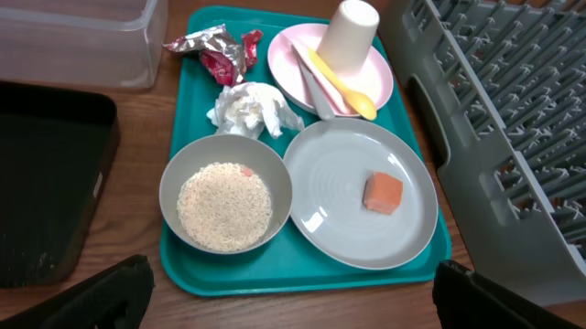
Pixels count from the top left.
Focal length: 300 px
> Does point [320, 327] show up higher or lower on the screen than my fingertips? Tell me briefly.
In the photo, point [320, 327] appears lower than the fingertips.
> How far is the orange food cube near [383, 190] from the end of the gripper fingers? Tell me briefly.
25.6 cm.
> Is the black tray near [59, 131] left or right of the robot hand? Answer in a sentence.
That's left.
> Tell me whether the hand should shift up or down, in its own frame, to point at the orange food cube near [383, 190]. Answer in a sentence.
Move the gripper down.
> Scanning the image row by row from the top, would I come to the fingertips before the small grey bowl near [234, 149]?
No.
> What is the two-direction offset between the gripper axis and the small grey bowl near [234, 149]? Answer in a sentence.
You'd move 6.2 cm to the left and 5.0 cm down.
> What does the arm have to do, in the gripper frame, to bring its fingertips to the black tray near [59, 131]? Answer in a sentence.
In the gripper frame, the offset from the fingertips to the black tray near [59, 131] is 24.8 cm to the left, 3.3 cm down and 22.5 cm forward.
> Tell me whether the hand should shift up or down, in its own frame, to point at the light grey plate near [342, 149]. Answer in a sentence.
It's down.
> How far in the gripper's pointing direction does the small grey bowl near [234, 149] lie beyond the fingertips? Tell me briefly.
Roughly 21.7 cm.
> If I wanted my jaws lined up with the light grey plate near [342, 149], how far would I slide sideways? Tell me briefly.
6.1 cm to the right or so.
